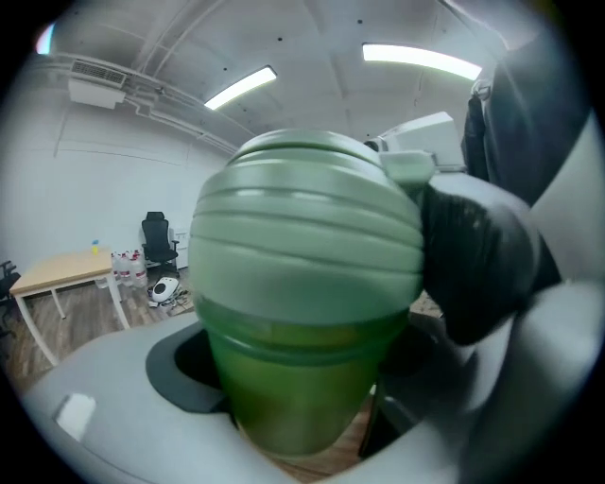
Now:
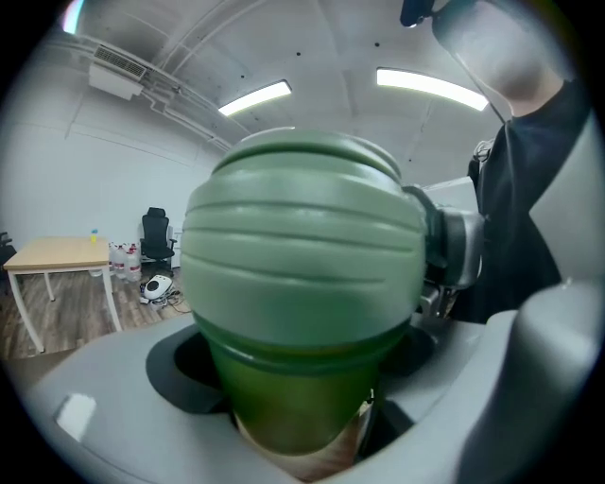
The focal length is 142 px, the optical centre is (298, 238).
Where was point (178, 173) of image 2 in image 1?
[171, 174]
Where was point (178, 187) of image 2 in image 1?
[173, 188]
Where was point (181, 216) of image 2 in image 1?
[182, 214]
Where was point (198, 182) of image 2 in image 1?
[192, 181]
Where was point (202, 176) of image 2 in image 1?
[196, 174]
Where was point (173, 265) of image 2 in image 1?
[179, 266]
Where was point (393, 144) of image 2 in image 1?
[387, 121]
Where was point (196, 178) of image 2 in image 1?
[190, 177]
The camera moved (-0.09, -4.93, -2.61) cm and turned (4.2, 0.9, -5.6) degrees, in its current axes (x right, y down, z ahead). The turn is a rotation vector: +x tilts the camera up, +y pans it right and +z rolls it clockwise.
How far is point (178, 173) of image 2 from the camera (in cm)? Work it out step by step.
In image 1: (171, 174)
Lens distortion: too large to triangulate
Depth ≈ 227.6 cm
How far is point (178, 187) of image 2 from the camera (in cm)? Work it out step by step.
In image 1: (173, 188)
Lens distortion: too large to triangulate
Depth ≈ 236.5 cm
